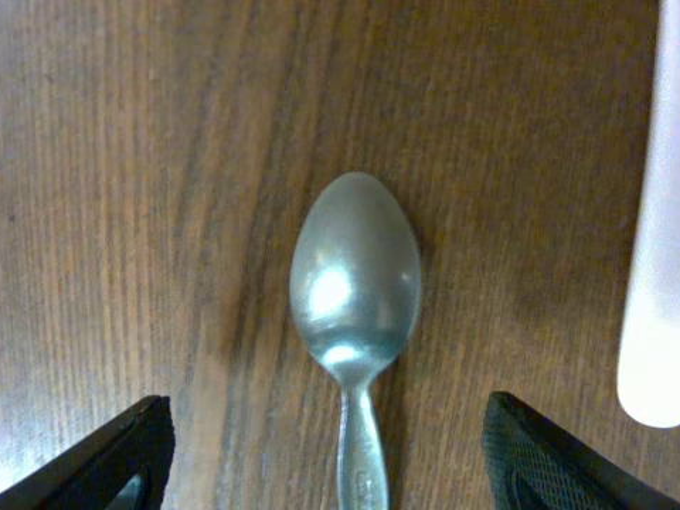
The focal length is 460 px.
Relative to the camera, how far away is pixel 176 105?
100 millimetres

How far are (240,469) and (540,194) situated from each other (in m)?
0.10

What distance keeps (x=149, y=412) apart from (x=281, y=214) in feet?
0.16

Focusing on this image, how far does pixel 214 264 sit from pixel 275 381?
32mm

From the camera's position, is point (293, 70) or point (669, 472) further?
point (669, 472)

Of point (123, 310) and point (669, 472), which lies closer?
point (123, 310)

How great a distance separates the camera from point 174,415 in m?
0.11

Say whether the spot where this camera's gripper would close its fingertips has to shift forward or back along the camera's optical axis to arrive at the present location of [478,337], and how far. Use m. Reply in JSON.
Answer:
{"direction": "forward", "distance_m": 0.020}

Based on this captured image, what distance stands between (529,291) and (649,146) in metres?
0.05

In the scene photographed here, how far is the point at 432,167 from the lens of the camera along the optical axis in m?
0.11

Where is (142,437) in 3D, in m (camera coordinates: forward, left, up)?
(0.081, 0.035, -0.032)

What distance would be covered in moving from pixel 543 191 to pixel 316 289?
6.0 cm

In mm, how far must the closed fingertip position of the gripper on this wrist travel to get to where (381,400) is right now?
24

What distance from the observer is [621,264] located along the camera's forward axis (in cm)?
11.6

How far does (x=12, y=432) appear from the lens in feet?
0.35

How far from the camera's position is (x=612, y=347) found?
120mm

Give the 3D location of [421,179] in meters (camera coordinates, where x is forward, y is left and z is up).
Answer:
(0.108, -0.019, 0.018)

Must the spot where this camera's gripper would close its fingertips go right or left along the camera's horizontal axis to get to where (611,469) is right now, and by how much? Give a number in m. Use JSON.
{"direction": "right", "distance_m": 0.040}

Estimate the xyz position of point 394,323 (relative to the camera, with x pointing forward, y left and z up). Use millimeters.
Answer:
(102, -12, -15)

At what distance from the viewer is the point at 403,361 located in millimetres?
114

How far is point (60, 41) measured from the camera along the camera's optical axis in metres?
0.10

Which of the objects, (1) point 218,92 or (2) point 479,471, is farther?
(2) point 479,471

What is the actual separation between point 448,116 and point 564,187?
1.33 inches

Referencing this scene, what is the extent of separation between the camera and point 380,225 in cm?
10.3

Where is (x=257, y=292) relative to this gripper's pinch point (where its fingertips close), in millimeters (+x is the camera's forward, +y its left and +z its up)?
(13, 17, 25)
